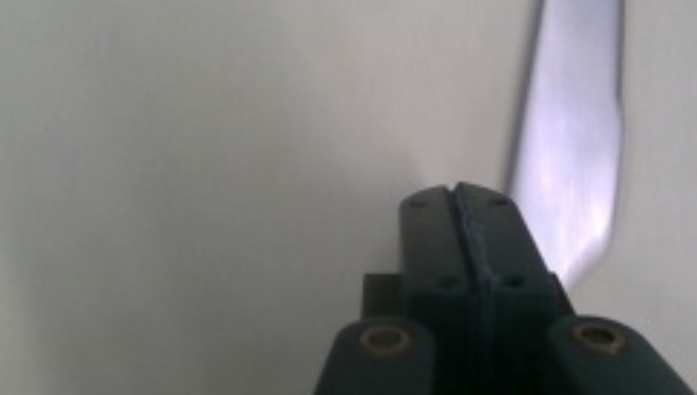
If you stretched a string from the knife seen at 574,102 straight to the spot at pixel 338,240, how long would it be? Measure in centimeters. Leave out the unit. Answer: 5.7
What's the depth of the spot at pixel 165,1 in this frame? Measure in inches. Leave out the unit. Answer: 5.6
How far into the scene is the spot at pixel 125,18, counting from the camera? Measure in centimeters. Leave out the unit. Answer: 14.3
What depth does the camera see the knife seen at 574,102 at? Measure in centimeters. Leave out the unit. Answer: 12.7
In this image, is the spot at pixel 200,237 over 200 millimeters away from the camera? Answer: no
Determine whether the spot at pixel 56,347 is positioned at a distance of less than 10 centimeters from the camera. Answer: no
